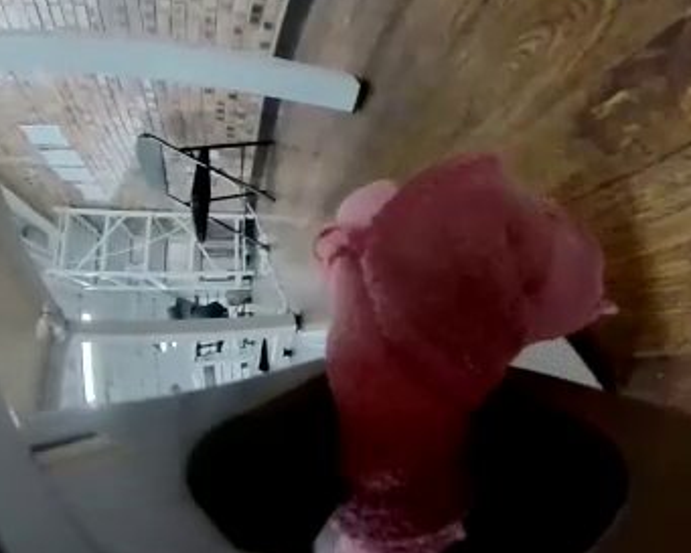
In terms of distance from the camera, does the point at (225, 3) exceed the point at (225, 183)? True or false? false
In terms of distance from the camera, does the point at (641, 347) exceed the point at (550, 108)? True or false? false
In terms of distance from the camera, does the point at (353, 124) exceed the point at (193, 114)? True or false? false
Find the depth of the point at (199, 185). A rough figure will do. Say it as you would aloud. one hundred forty-three centimetres
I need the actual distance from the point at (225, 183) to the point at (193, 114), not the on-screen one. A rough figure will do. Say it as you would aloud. eighty-four centimetres
